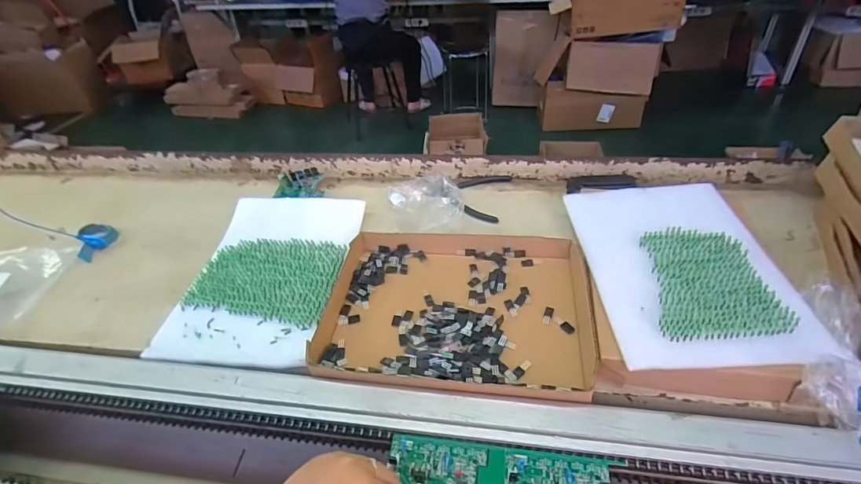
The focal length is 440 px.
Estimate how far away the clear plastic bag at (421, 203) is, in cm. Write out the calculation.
Opposite edges: (389, 203), (464, 203)
Physical size: about 11.8 cm
Apparent size = 464 - 389 = 75 px
Distance = focal length * physical size / apparent size = 440 * 11.8 / 75 = 69.2 cm
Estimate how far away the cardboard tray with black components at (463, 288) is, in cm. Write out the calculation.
Opposite edges: (314, 330), (599, 354)
Physical size: about 36.0 cm
Apparent size = sqrt((599 - 314)^2 + (354 - 330)^2) = 286 px
Distance = focal length * physical size / apparent size = 440 * 36.0 / 286 = 55.4 cm
